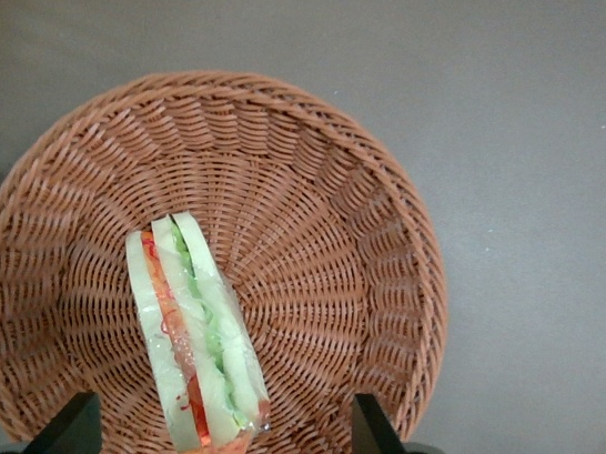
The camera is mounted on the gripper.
I need to line up with the round reddish-brown basket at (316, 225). How far sideways? Looks like 0.051 meters to the right.
How far forward along the gripper's pointing direction does the round reddish-brown basket sit relative to the gripper's fingertips? I'd say 0.145 meters.
My camera shows the round reddish-brown basket; should I move up or down in this frame to point straight at it? Up, toward the round reddish-brown basket.
